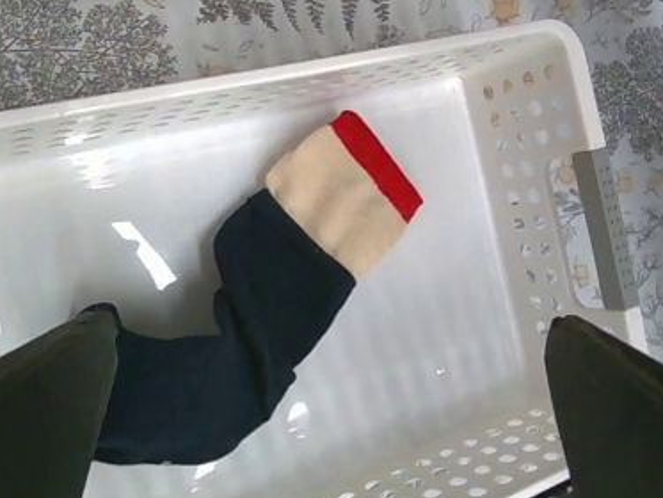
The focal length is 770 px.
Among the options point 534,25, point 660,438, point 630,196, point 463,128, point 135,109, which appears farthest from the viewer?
point 630,196

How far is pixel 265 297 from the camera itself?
1.173 feet

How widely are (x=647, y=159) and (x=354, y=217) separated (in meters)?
0.223

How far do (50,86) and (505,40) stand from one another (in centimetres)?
20.7

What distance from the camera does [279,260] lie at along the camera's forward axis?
1.200 feet

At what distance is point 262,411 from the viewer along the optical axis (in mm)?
348

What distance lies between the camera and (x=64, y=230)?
342 millimetres

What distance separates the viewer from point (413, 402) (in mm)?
412

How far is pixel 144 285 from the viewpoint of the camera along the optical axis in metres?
0.356

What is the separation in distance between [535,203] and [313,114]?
0.126 m

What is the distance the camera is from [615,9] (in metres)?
0.480

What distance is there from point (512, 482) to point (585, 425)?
243 millimetres

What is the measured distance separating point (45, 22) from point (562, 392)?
29.4 centimetres

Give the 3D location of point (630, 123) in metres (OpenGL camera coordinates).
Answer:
(0.191, 0.080, -0.483)

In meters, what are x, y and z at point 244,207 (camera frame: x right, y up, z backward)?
(-0.042, 0.020, -0.369)

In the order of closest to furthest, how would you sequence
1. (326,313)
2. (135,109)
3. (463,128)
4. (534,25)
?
1. (135,109)
2. (534,25)
3. (326,313)
4. (463,128)

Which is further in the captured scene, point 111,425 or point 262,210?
point 262,210

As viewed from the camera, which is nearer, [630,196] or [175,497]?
[175,497]

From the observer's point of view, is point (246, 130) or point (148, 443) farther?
point (246, 130)

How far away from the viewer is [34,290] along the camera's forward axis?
337 mm

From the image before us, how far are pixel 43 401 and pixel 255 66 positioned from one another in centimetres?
29.1

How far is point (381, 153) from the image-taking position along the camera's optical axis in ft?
1.264

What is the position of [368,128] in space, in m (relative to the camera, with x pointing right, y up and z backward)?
(0.019, 0.060, -0.382)
